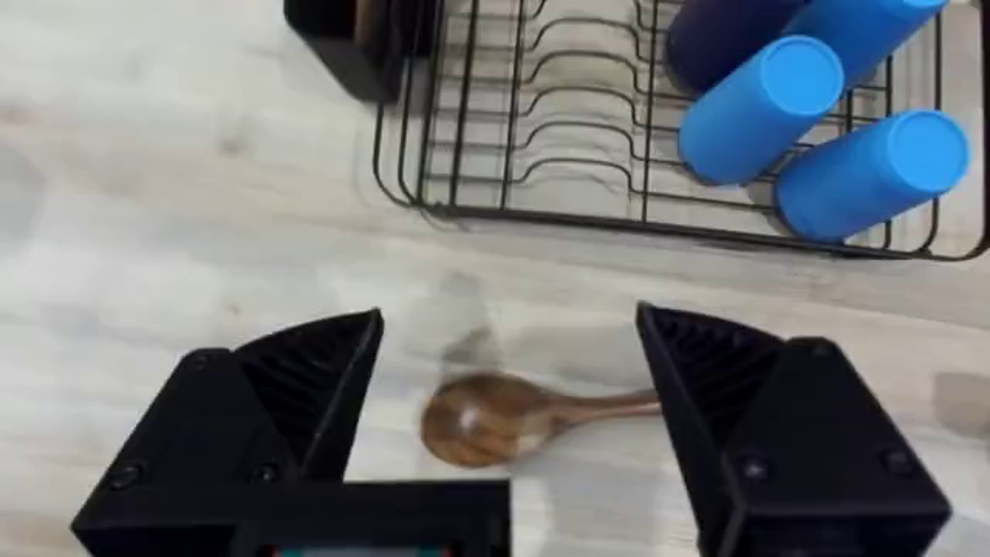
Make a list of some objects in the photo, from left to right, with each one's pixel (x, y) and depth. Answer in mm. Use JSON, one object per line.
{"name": "wooden spoon", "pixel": [478, 420], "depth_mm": 416}
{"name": "black wire dish rack", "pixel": [542, 112], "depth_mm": 458}
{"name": "dark blue cup", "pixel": [707, 41], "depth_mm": 391}
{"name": "blue cup", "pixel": [737, 130], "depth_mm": 367}
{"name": "blue cup", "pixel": [842, 187], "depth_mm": 364}

